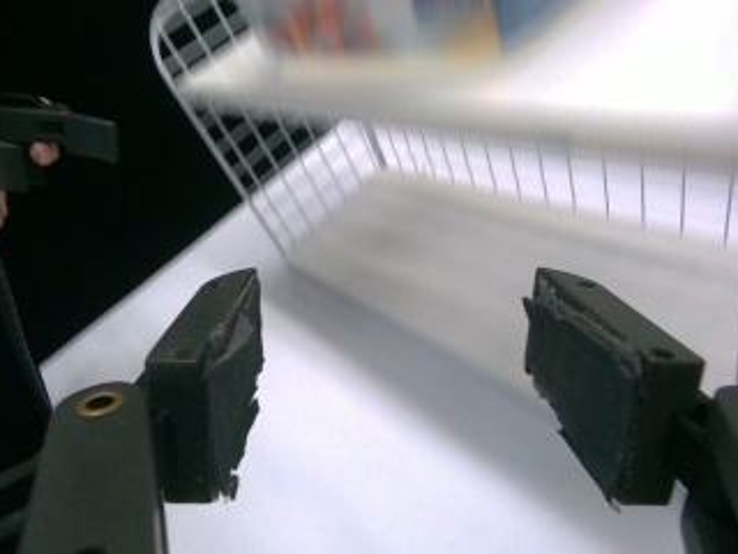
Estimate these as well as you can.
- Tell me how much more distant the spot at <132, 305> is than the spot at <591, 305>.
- 19.1 in behind.
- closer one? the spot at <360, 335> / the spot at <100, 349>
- The spot at <360, 335> is closest.
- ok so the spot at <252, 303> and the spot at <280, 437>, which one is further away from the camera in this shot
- The spot at <280, 437> is the more distant one.
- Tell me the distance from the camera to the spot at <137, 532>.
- Close to 1.9 in.
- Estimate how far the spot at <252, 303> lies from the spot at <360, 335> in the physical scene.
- I'd say 12.4 in.
